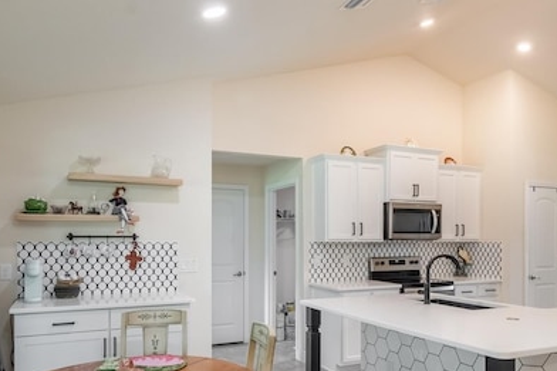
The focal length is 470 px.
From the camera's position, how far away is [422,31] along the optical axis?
15.8ft

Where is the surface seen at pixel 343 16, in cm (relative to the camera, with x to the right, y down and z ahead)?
(48, -124, 359)

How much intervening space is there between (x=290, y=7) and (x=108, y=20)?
3.73ft

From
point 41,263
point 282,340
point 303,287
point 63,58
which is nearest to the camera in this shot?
point 63,58

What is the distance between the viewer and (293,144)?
5.02m

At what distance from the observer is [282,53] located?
13.7ft

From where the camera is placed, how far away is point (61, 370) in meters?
2.26

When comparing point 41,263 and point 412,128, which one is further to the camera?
point 412,128

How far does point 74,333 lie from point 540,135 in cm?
528

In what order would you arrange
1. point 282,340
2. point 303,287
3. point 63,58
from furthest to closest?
point 282,340, point 303,287, point 63,58

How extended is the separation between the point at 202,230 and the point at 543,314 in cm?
277

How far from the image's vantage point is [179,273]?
4.15 meters

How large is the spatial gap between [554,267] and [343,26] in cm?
390

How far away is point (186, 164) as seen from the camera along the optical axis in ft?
14.0

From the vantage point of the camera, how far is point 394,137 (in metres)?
5.54

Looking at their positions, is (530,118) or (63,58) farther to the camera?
(530,118)

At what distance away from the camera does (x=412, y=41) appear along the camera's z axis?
5.19m

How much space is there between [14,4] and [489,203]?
5.10 m

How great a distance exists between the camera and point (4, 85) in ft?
10.8

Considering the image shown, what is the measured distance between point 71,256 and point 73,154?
835mm

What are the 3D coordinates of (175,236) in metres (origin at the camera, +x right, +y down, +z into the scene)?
(-0.91, 0.46, 4.18)

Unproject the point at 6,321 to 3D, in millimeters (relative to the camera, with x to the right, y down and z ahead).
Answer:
(-2096, 1056, 3585)

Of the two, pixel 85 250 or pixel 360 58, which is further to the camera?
pixel 360 58
